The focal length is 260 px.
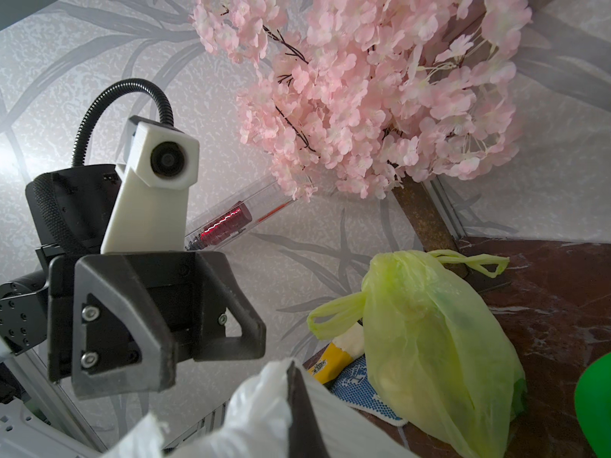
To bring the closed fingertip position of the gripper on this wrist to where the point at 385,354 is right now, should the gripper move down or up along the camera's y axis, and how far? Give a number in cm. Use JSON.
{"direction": "down", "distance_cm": 9.6}

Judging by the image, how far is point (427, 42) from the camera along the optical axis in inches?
13.65

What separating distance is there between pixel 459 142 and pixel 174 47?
2.025ft

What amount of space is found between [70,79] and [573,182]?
3.238 ft

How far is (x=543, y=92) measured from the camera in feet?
1.453

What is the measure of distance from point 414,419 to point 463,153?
318 mm

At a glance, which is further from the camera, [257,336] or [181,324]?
[181,324]

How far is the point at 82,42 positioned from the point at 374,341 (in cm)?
78.9

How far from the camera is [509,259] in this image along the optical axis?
53.6 centimetres

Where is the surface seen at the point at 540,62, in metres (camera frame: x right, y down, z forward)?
(0.352, -0.235, 0.426)

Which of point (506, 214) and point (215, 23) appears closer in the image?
point (215, 23)

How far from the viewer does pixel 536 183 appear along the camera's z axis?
20.67 inches

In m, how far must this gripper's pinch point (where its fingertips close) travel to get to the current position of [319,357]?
0.530

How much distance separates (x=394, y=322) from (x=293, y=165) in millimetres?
301

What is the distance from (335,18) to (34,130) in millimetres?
641

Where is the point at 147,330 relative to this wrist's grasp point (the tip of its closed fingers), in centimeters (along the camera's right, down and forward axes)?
(-5.4, -1.4, 0.0)

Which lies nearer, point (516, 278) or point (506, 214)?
point (516, 278)

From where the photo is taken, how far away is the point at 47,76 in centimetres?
50.1

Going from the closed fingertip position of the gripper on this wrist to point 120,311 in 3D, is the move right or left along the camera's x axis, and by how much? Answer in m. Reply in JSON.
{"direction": "left", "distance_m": 0.072}

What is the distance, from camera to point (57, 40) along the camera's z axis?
1.651 ft

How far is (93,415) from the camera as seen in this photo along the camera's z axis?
551 millimetres

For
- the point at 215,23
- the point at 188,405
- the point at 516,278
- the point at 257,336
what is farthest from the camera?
the point at 188,405

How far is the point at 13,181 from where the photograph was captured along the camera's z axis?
1.620ft

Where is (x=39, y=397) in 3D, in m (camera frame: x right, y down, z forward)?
(-0.568, 0.336, 0.494)

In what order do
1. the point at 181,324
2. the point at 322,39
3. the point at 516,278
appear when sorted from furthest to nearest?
the point at 516,278 → the point at 322,39 → the point at 181,324

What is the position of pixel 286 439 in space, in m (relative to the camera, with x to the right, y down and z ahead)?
(-0.005, 0.047, 0.061)

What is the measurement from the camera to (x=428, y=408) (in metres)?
0.289
